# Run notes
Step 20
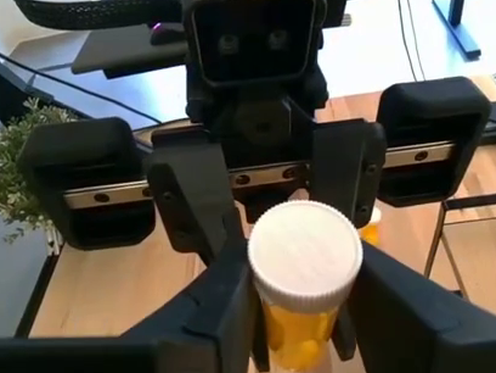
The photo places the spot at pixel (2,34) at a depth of three hundred fifteen centimetres.
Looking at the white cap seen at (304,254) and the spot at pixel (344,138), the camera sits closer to the white cap seen at (304,254).
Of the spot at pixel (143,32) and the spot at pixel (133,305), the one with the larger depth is the spot at pixel (143,32).
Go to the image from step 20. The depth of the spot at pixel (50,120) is fifty-three centimetres.
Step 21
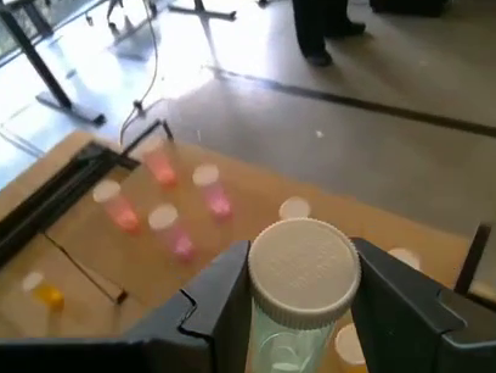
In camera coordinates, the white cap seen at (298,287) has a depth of eight centimetres.
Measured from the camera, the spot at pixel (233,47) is two hundred seventy-nine centimetres away.
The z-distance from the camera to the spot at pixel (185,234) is forty centimetres.
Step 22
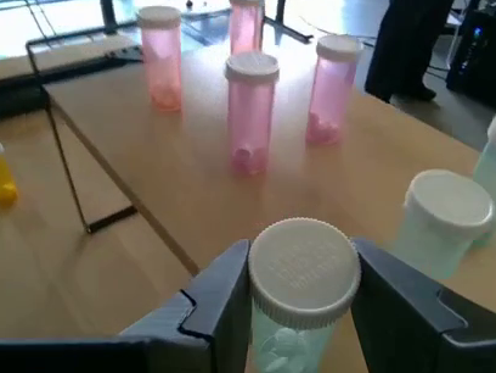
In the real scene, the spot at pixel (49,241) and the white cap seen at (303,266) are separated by thirty-four centimetres, point to point.
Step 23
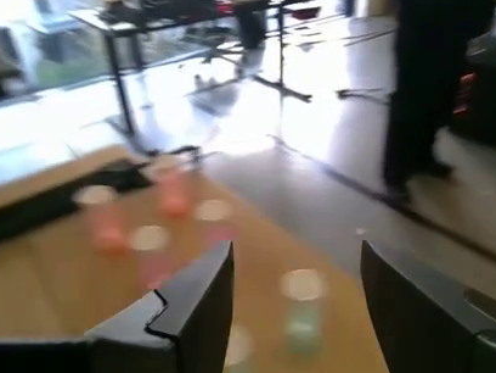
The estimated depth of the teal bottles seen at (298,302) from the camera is twenty-four centimetres.
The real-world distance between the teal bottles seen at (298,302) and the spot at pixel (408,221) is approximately one hundred eighty-one centimetres.
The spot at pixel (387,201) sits two hundred three centimetres from the camera.
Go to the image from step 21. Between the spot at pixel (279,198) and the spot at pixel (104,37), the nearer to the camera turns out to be the spot at pixel (279,198).
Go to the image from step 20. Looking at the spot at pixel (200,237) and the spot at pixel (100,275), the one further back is the spot at pixel (100,275).
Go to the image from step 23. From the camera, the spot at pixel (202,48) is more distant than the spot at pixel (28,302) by three hundred twenty-one centimetres.
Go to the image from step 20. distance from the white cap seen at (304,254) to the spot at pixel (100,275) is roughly fifty-six centimetres
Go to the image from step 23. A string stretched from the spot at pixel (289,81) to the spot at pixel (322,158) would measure one hundred thirty-six centimetres.
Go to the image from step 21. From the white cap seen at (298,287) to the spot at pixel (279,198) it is thirty-five centimetres.
